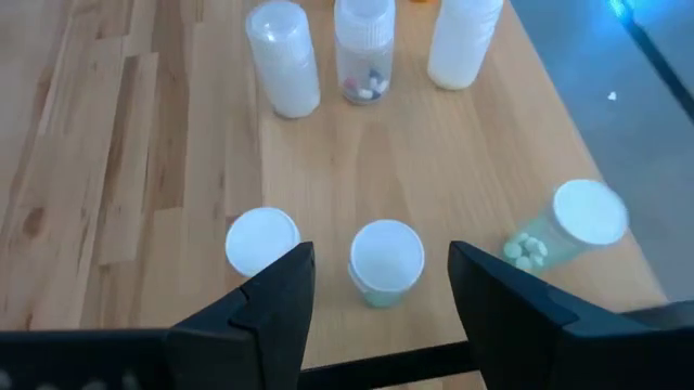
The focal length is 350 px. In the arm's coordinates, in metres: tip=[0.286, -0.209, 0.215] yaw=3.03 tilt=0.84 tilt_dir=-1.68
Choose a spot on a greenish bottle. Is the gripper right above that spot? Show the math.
Greenish bottle: at (387, 260)
Where the gripper would land: (385, 267)
Gap right in the image ≈ 0.001 m
Gap up in the image ≈ 0.002 m
Image right, in the arm's axes = (cos(yaw), sin(yaw)) = (cos(3.03), sin(3.03)) = (-0.994, 0.111)
Image up, in the arm's axes = (-sin(yaw), cos(yaw)) = (-0.111, -0.994)
Move = gap right × image right + gap up × image up = 0.001 × (-0.994, 0.111) + 0.002 × (-0.111, -0.994) = (-0.001, -0.002) m
Target = tip + move = (0.286, -0.209) + (-0.001, -0.002) = (0.285, -0.211) m
Length of the move = √((-0.001)² + (-0.002)²) = 0.002 m
Lined up (within 0.02 m)? 0.002 < 0.02, so yes
